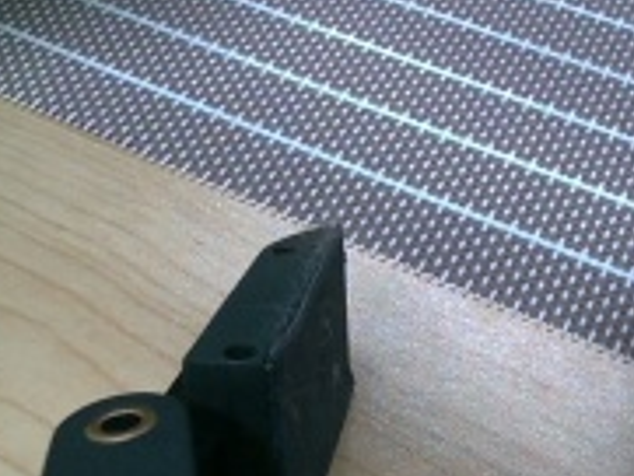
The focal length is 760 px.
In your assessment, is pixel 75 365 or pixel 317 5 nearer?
pixel 75 365

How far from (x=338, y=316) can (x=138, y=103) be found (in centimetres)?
6.9

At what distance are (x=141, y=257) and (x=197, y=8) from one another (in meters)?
0.054

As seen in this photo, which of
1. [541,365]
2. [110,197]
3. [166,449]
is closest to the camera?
[166,449]

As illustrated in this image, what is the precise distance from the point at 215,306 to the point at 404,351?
0.096ft

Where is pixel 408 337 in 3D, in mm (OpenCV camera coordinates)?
(13, 15, 110)

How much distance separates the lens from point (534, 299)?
11.0 centimetres

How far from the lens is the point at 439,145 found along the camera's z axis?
0.128 meters

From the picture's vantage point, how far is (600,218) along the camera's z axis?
0.116 meters

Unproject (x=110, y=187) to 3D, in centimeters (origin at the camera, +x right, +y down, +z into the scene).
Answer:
(-3.3, -0.8, 13.3)

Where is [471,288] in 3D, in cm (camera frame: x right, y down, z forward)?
(2.3, 0.8, 11.3)

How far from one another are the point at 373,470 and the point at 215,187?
5.4 cm

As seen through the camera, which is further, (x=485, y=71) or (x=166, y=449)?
(x=485, y=71)

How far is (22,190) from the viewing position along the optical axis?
13.5cm

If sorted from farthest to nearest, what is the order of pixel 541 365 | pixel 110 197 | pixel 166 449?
pixel 110 197, pixel 541 365, pixel 166 449

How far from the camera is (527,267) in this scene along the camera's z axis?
4.46 inches

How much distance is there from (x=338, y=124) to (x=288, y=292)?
60 mm

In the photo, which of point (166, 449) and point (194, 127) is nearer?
point (166, 449)

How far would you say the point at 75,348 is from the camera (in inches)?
4.65

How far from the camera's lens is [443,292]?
0.372ft

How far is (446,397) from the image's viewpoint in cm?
10.5

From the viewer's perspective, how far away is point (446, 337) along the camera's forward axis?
109 mm

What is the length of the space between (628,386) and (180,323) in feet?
0.216
